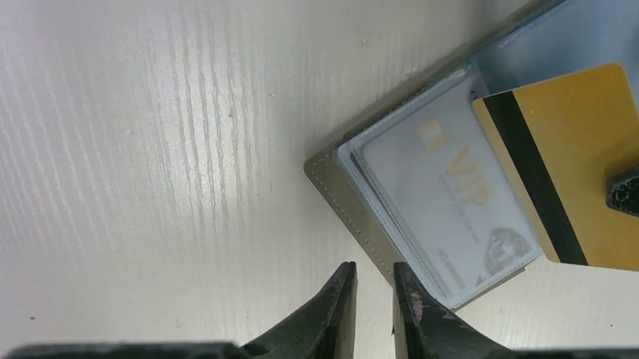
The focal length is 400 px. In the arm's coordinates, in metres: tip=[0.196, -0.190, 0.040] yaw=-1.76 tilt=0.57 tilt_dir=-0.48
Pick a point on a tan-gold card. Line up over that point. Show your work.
Tan-gold card: at (560, 125)
Going straight down, the gripper lands at: (361, 237)
Gap right in the image: about 0.060 m
Gap up in the image: about 0.052 m
Image right, in the arm's axes = (cos(yaw), sin(yaw)) = (cos(-1.76), sin(-1.76)) = (-0.188, -0.982)
Image up, in the arm's axes = (-sin(yaw), cos(yaw)) = (0.982, -0.188)
Move = gap right * image right + gap up * image up = 0.060 * (-0.188, -0.982) + 0.052 * (0.982, -0.188) = (0.040, -0.069) m
Goal = tip + move = (0.196, -0.190) + (0.040, -0.069) = (0.236, -0.259) m
Length of the move = sqrt(0.040^2 + (-0.069)^2) = 0.080 m
Lined up before moving (within 0.02 m)? 0.080 >= 0.02, so no
